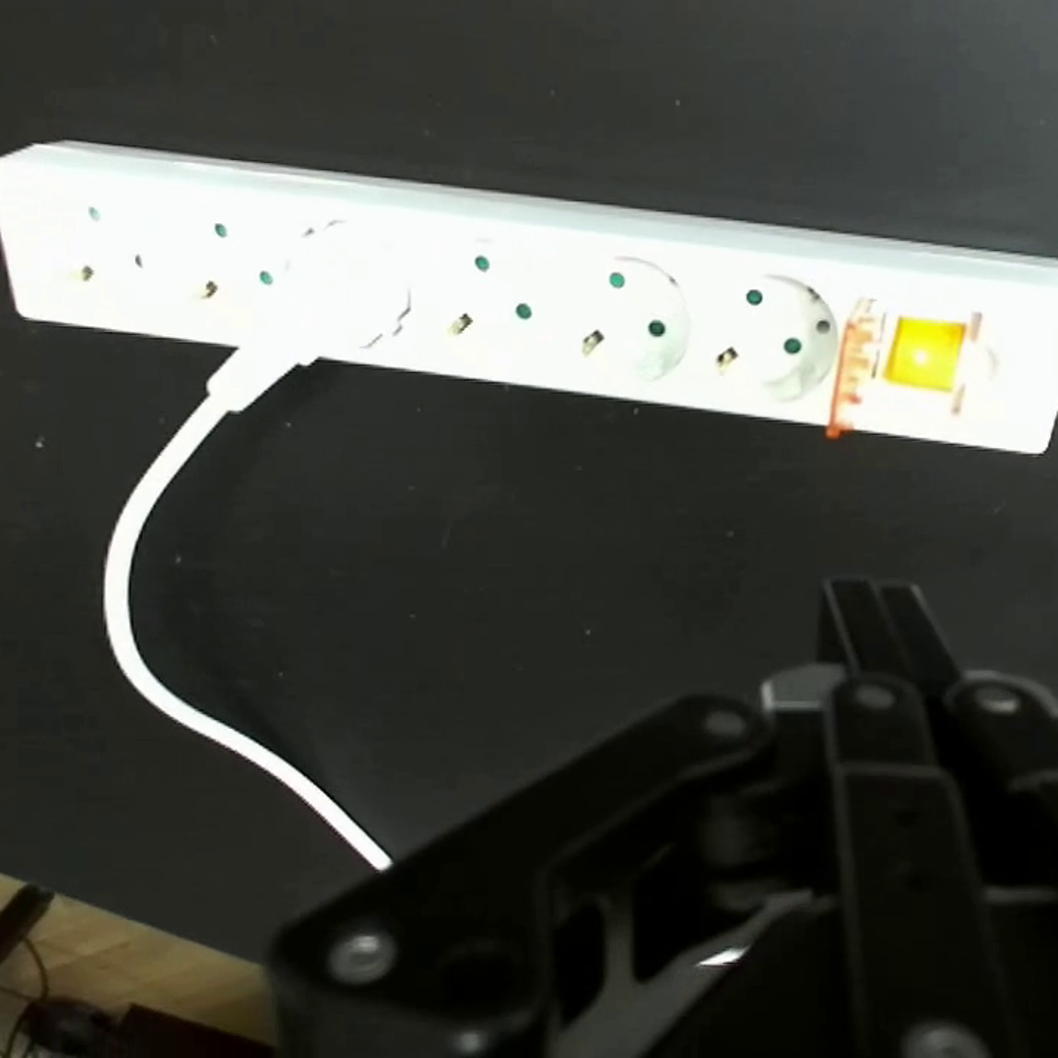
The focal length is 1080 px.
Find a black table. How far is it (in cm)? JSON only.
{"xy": [619, 587], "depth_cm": 40.5}
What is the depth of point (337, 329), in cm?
31.9
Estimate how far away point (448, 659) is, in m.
0.433
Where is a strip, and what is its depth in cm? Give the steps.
Location: (551, 281)
Endpoints: (22, 315), (1050, 439)
Size in pixels = √((1050 − 22)² + (439 − 315)²) = 1035 px
Physical size ≈ 32.4 cm
Distance from the camera = focal length × physical size ÷ size in pixels = 1080 × 32.4 ÷ 1035 = 33.8 cm
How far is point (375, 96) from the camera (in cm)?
33.3
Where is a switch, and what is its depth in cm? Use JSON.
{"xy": [925, 354], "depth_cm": 30.4}
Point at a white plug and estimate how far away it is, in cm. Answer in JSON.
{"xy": [340, 285], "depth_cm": 31.6}
